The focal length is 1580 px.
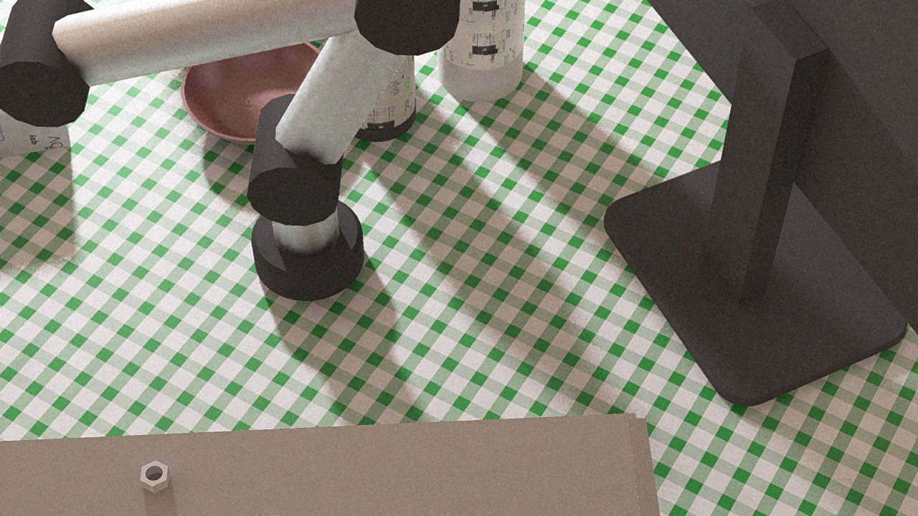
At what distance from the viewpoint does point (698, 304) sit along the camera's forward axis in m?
1.242

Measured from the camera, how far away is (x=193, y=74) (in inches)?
54.03

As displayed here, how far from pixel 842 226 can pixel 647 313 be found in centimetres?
20.0

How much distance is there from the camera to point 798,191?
131.3cm

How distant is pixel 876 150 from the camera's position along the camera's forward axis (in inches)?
40.46

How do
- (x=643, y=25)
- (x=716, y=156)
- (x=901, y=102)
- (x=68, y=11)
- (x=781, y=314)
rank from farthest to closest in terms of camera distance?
(x=643, y=25) → (x=716, y=156) → (x=781, y=314) → (x=68, y=11) → (x=901, y=102)

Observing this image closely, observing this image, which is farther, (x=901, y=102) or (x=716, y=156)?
(x=716, y=156)

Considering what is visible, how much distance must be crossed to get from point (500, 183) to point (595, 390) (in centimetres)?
22.0

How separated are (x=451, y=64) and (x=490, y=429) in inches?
24.60

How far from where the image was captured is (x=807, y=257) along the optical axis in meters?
1.271

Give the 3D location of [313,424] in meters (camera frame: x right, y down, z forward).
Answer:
(-0.109, 0.125, 1.186)

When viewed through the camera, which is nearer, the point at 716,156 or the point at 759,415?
the point at 759,415

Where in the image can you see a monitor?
(783, 130)

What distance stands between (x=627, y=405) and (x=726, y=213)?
0.164 metres

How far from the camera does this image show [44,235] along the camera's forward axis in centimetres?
129.8

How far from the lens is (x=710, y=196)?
131.0cm

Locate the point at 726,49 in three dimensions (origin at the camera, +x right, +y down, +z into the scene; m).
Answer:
(0.198, -0.154, 1.168)

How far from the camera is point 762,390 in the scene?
119.3cm
